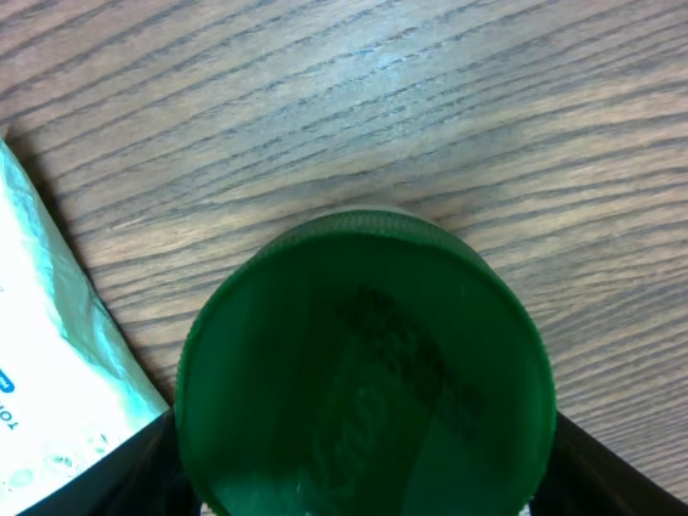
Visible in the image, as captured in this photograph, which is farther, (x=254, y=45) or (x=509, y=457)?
(x=254, y=45)

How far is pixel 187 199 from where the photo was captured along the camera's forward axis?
0.528ft

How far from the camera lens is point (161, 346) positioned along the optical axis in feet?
0.556

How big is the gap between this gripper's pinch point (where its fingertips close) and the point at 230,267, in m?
0.088

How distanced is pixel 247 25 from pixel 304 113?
0.033 meters

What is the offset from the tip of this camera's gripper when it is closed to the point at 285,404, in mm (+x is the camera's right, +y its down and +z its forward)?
(-15, -11, -20)

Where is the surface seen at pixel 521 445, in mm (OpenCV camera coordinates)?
(28, 30, 72)

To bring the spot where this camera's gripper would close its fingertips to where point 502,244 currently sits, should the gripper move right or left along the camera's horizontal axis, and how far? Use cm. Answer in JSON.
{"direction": "right", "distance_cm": 4.9}

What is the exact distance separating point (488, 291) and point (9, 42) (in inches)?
6.86

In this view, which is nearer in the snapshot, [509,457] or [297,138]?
[509,457]

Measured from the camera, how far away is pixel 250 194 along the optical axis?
15.9 cm

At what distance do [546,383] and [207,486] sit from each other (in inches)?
2.21

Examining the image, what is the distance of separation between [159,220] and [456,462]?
0.423ft

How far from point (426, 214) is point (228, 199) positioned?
0.067 m

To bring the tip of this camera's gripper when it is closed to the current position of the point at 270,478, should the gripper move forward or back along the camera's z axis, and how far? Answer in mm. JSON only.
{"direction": "back", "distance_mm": 20}

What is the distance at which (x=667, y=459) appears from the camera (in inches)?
6.46

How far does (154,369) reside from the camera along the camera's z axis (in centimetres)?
17.1

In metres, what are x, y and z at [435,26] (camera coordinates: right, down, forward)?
(0.029, -0.075, 0.147)

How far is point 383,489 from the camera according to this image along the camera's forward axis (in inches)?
2.93

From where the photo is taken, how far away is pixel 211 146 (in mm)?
158

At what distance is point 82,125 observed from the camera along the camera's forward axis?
159 mm

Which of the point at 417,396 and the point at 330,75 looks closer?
the point at 417,396

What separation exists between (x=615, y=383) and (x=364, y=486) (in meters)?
0.128

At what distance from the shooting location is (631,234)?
153mm

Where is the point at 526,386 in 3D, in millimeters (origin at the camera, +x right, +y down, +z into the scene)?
(29, 20, 71)
